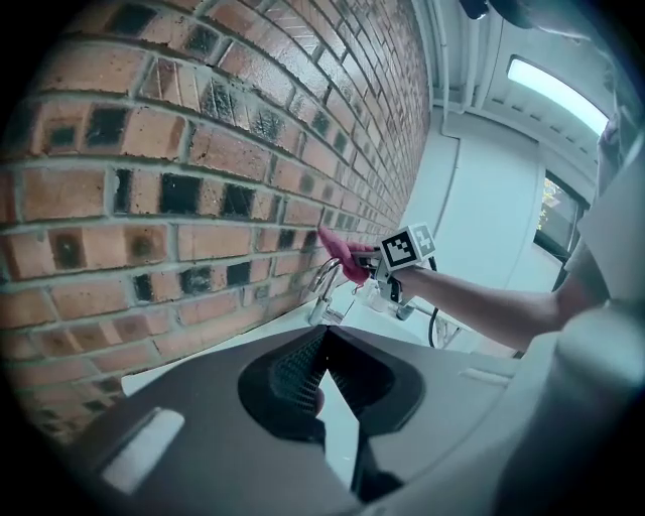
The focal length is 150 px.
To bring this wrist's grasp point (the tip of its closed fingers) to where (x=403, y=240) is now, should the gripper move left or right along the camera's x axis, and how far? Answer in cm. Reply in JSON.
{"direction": "right", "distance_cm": 12.5}

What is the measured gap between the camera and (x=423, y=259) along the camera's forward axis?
223 mm

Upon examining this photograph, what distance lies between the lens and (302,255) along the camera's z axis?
371 millimetres

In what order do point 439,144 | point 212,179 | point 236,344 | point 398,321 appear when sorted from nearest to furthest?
point 212,179 → point 236,344 → point 398,321 → point 439,144

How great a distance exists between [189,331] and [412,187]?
1.786 metres

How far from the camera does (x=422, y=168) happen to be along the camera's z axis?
128.2cm

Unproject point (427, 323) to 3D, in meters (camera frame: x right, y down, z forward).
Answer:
(0.580, 0.372, 0.714)

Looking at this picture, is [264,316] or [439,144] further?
[439,144]

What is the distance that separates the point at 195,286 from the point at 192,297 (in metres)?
0.020

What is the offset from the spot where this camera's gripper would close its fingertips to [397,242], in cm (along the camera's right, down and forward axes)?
(11.8, -7.8, 13.5)

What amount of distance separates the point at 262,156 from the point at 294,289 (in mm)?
321

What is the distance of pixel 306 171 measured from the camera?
26.3 centimetres

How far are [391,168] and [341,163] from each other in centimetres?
44.7

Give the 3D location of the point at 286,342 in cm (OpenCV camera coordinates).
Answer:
(-2.3, 5.2, 8.3)

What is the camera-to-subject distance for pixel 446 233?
1.242 metres

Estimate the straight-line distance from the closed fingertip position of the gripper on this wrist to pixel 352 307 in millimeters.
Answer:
560

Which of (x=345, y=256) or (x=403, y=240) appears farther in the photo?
(x=345, y=256)

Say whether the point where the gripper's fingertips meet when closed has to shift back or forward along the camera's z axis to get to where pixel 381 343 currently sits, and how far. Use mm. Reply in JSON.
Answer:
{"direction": "back", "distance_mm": 30}

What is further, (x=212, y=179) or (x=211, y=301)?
(x=211, y=301)

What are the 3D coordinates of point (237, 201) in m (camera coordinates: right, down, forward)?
(-0.120, -0.077, 0.188)

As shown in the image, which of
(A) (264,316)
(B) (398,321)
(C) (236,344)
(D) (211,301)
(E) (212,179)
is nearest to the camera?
(E) (212,179)

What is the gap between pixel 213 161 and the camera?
0.139 meters

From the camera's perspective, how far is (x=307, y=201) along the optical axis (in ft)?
0.990

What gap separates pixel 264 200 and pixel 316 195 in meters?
0.129

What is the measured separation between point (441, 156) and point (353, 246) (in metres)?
1.698

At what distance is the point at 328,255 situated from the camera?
1.569 ft

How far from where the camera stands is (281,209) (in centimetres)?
25.8
